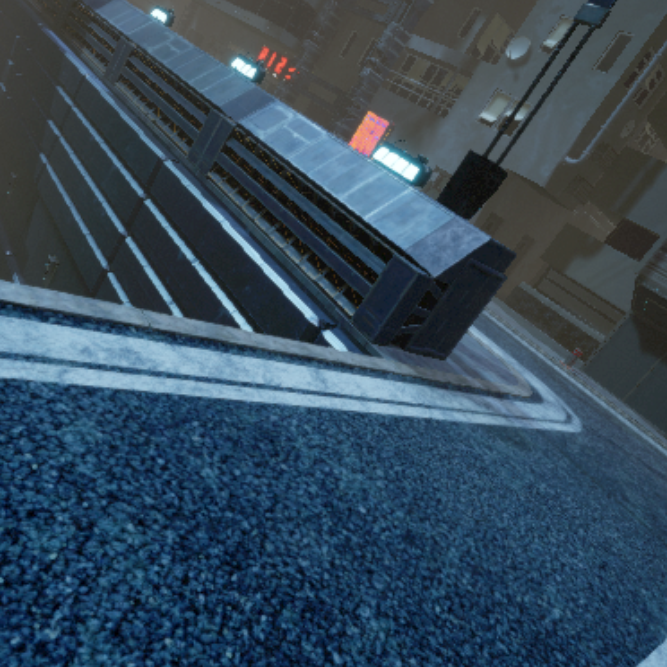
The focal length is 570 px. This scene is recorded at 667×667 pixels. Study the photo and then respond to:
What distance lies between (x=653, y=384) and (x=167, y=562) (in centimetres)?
1628

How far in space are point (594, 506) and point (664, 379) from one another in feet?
33.7

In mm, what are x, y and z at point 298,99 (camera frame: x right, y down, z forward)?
(-1849, -11921, 28305)

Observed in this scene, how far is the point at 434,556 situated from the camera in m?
4.36

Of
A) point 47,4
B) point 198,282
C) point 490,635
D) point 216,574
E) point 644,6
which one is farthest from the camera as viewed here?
point 47,4

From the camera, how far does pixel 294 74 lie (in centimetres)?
2554

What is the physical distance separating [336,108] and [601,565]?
845 inches

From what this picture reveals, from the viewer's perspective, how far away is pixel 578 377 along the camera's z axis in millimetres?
15958

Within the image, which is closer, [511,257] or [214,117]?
[511,257]

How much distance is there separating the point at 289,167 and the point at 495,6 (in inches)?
750

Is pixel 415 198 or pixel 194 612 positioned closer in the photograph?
pixel 194 612

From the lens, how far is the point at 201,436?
12.7 ft

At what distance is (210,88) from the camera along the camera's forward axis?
11953mm

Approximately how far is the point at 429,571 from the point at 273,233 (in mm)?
6609

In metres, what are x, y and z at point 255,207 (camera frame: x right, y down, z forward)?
(-1.46, -2.34, 10.30)

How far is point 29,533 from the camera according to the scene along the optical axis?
2519 millimetres

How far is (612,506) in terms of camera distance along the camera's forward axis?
7913 millimetres

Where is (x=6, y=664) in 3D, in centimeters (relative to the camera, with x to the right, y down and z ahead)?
(-118, 118, 205)

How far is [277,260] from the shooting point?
9400mm

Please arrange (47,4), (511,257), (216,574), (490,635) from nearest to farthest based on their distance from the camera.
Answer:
(216,574) → (490,635) → (511,257) → (47,4)

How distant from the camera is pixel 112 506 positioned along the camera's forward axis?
293 cm

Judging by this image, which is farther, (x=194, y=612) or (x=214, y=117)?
(x=214, y=117)

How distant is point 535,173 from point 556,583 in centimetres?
1727
